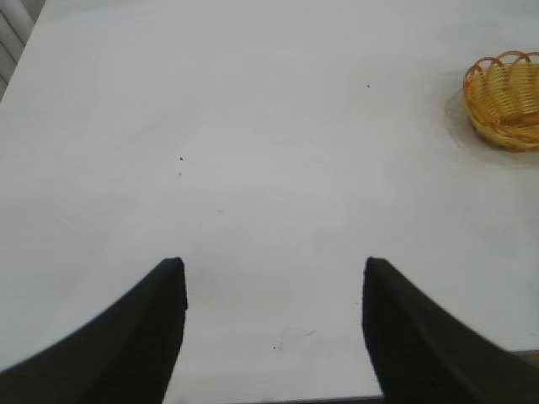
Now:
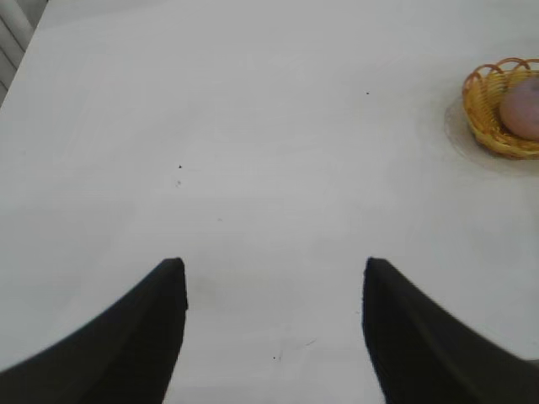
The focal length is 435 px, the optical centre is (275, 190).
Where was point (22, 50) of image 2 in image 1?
[22, 45]
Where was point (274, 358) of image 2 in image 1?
[274, 349]
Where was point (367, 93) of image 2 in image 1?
[367, 86]
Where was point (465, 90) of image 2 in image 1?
[466, 83]
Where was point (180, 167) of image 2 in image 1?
[181, 158]
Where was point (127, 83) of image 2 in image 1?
[127, 77]
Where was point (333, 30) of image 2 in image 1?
[334, 24]
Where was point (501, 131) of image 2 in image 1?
[502, 124]
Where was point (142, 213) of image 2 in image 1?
[142, 205]
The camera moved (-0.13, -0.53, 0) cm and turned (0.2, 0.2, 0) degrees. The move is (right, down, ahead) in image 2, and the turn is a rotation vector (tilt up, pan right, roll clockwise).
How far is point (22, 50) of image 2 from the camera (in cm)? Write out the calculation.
In image 1: (22, 45)
Lens distortion: small
With the camera's turn undone = (22, 45) rotated by (-0.2, -0.2, 0) degrees = (20, 46)
Shift in y = 46 − 50 = -4 px, too small to triangulate
Estimated depth ≈ 63.6 cm
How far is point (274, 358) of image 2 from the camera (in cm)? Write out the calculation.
In image 1: (274, 349)
Lens distortion: small
With the camera's turn undone = (274, 349) rotated by (-0.2, -0.2, 0) degrees = (272, 351)
Shift in y = 351 − 358 = -7 px, too small to triangulate
Estimated depth ≈ 32.4 cm
